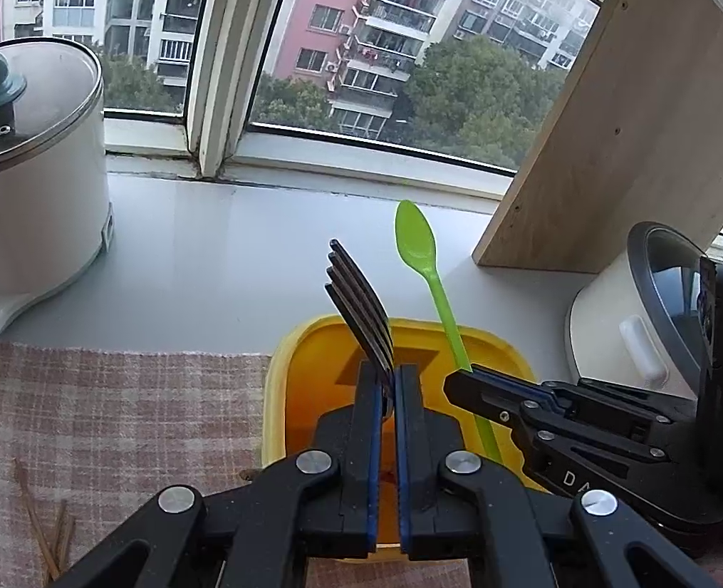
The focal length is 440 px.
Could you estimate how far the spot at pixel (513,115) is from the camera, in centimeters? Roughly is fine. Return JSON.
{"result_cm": 52}

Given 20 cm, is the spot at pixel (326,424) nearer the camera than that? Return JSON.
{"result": true}

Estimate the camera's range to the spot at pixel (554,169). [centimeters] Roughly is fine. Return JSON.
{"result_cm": 42}

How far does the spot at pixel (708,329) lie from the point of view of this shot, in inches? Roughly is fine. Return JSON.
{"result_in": 5}

